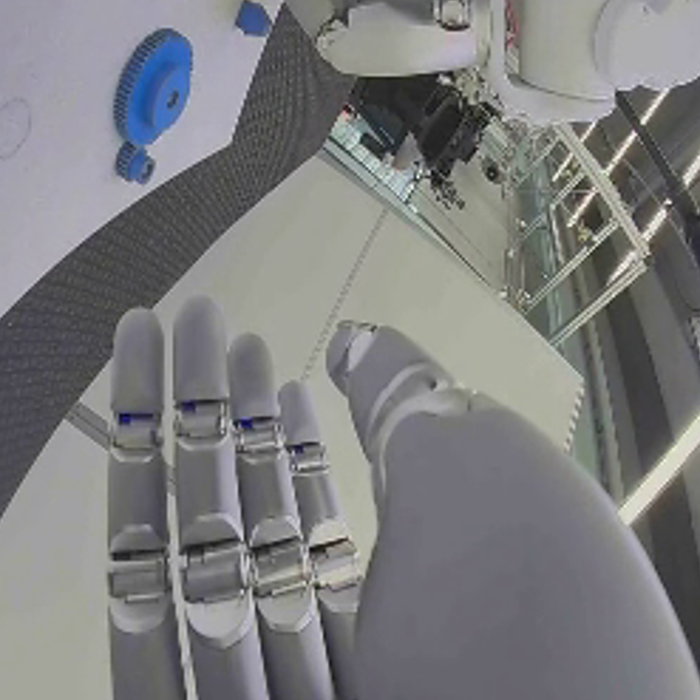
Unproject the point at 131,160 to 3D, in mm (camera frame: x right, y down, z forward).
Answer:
(-134, -100, 218)

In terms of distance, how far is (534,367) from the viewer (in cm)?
139.5

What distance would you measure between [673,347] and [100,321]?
2.935 meters

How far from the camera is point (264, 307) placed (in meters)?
1.273

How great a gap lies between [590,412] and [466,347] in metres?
1.672

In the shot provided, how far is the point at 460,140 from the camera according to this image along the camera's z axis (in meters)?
1.868

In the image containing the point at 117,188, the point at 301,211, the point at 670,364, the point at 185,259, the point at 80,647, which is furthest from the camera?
the point at 670,364

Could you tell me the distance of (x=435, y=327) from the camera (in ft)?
4.568

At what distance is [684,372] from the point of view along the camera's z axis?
1.885 m

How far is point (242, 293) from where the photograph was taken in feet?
4.024

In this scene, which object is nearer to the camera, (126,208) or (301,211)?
(126,208)

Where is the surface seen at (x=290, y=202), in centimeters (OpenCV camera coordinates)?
(-19.7, -39.1, 126.2)

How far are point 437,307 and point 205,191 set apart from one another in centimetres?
111.4

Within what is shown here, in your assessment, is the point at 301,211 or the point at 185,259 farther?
the point at 301,211

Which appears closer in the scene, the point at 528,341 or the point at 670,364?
the point at 528,341

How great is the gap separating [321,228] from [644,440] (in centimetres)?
224.8

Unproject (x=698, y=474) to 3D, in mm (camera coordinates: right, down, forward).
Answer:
(2033, 454, 1600)

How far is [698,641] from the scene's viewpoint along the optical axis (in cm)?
118.3

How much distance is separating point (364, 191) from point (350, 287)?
0.902 ft

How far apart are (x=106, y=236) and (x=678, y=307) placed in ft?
9.977

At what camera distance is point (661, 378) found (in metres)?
2.077

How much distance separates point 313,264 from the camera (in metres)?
1.340

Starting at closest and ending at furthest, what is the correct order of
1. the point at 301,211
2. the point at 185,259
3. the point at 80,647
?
the point at 185,259
the point at 80,647
the point at 301,211
